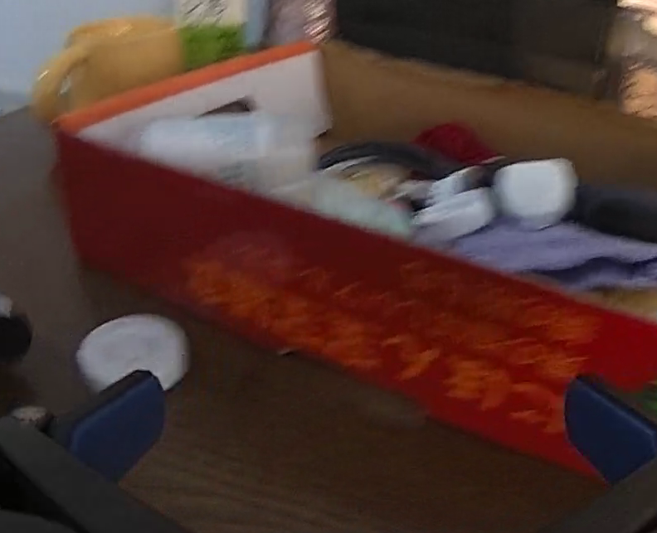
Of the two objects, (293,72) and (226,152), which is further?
(293,72)

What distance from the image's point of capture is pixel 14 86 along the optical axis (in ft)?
3.53

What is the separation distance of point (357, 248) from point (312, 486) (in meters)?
0.08

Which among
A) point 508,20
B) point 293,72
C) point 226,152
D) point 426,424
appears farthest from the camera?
point 508,20

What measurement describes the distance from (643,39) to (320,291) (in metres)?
0.41

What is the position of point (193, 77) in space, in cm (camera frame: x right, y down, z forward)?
(-7.8, -10.6, 33.4)

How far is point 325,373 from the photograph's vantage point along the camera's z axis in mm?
236

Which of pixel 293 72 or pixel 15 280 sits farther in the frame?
pixel 293 72

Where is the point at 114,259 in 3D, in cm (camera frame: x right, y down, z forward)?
(-10.0, -0.2, 27.8)

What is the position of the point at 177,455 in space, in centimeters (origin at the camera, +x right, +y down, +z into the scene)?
(-5.2, 6.4, 19.9)

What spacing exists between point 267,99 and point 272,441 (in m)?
0.25

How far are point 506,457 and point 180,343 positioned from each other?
0.423 ft

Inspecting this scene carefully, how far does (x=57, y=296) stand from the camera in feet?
0.89

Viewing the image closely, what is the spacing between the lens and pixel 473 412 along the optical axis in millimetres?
204

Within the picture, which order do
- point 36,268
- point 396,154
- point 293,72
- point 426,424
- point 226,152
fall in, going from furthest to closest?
point 293,72, point 396,154, point 36,268, point 226,152, point 426,424

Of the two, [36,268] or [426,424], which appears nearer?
[426,424]

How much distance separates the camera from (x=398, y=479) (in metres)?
0.19

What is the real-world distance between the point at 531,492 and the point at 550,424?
2.4 cm

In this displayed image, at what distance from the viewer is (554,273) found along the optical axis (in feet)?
0.61

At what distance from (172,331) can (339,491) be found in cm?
9.4

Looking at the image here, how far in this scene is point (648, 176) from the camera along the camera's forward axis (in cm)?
34.3

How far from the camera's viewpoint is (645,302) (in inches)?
6.99

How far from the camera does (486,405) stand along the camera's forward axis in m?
0.20
